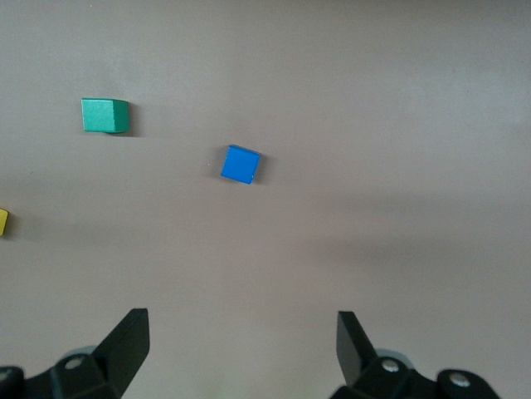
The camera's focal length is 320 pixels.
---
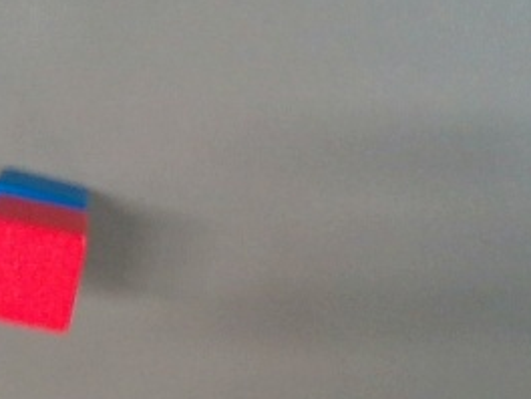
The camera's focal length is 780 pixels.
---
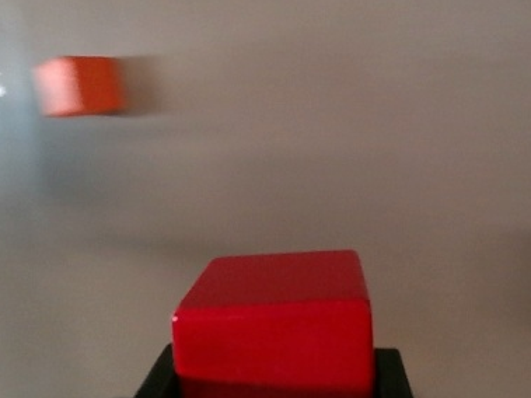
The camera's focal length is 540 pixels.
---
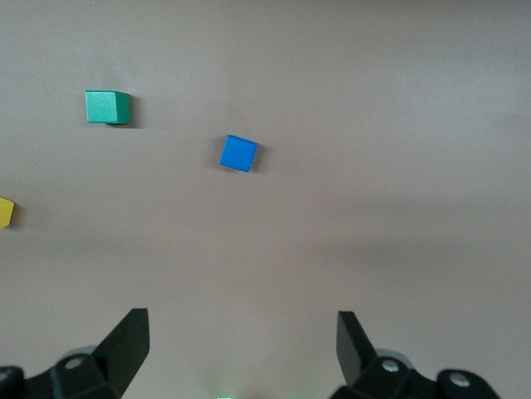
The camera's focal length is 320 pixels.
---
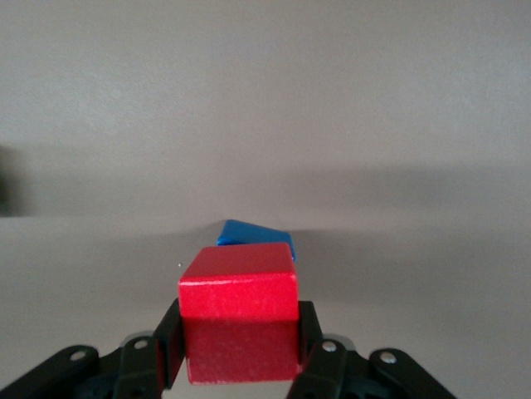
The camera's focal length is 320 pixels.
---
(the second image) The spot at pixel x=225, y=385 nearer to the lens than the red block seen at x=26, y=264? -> no
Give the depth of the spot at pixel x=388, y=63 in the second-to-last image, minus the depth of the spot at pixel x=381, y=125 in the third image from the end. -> 7.2 in
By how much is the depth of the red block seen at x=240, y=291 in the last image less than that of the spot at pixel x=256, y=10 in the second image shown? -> 11.7 in
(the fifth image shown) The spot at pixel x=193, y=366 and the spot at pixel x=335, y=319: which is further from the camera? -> the spot at pixel x=335, y=319
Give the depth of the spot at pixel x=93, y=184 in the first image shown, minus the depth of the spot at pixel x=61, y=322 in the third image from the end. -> -5.1 in
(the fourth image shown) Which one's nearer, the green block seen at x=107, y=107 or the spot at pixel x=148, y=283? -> the green block seen at x=107, y=107
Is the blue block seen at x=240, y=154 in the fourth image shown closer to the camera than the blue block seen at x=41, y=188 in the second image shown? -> no
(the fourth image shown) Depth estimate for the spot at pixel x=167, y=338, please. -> 25.6 in
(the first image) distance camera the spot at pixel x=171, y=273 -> 23.3 in
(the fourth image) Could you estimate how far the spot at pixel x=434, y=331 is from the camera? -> 25.6 in
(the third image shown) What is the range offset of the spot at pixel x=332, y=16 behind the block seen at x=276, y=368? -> 9.0 in
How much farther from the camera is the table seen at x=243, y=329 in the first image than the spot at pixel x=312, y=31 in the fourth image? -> 3.8 in
